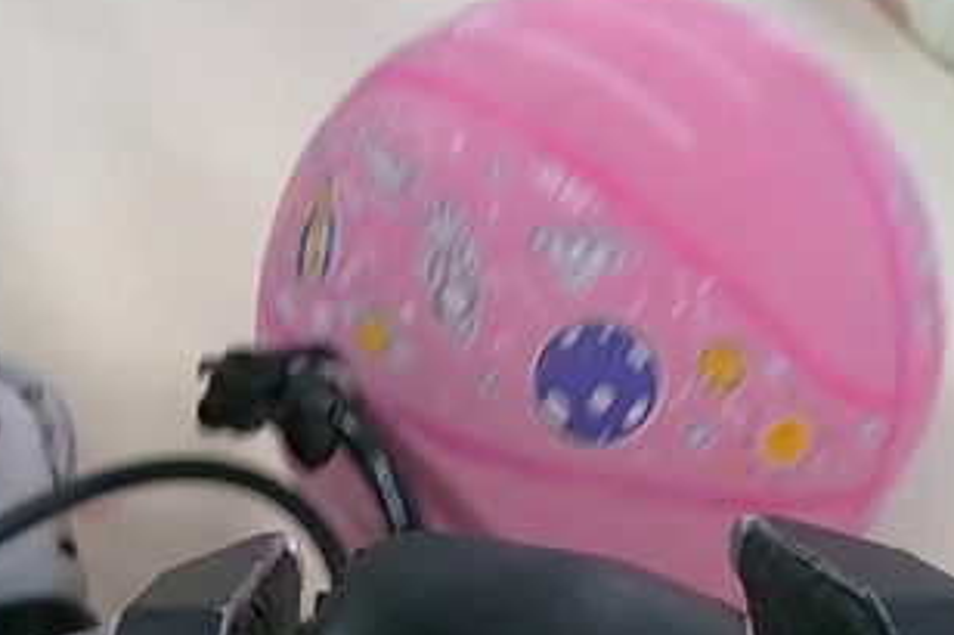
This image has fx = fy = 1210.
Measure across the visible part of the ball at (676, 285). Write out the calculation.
Real span ≈ 16.2 cm
Opposite edges: (285, 189), (943, 352)
Span in pixels = √((943 − 285)² + (352 − 189)²) = 678 px
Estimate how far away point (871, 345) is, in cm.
26.1
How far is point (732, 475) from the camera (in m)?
0.26
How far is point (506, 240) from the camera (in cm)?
25.0
